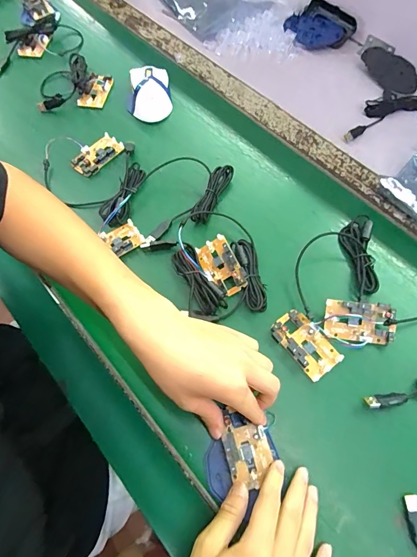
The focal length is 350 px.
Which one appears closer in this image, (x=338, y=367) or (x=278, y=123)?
(x=338, y=367)

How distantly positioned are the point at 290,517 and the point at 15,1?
1.08 meters

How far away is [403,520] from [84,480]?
0.38 m

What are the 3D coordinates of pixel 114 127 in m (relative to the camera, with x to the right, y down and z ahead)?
(-0.160, -0.254, 0.587)

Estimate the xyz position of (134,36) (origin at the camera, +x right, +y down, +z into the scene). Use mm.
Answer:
(-151, -492, 709)

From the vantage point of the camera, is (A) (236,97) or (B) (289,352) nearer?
(B) (289,352)

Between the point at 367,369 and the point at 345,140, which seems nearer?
the point at 367,369

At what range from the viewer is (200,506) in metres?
0.34

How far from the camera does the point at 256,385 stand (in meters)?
0.32

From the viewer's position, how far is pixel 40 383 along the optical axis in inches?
18.82

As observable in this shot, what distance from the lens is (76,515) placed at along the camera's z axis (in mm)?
426

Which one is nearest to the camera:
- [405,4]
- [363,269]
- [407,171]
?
[363,269]

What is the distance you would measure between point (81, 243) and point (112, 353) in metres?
0.14

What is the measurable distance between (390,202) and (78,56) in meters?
0.61

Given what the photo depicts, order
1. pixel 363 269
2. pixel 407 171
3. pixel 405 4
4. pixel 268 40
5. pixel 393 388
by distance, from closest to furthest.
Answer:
pixel 393 388
pixel 363 269
pixel 407 171
pixel 268 40
pixel 405 4

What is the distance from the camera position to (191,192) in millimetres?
513

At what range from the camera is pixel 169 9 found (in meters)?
0.73

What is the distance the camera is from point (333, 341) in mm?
400

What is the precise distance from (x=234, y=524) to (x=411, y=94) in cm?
68.8

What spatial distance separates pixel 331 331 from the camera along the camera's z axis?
0.40m

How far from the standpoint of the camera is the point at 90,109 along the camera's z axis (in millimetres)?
606

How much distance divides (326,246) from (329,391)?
7.50 inches

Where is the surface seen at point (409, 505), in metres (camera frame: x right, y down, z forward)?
(0.192, 0.217, 0.326)
